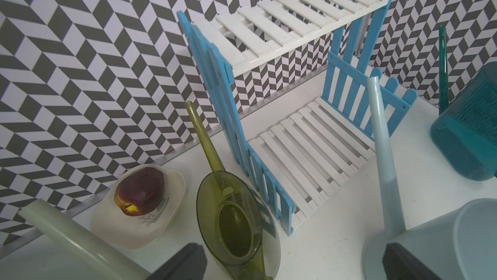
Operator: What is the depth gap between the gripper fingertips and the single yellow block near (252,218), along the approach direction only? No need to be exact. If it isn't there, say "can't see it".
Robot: can't see it
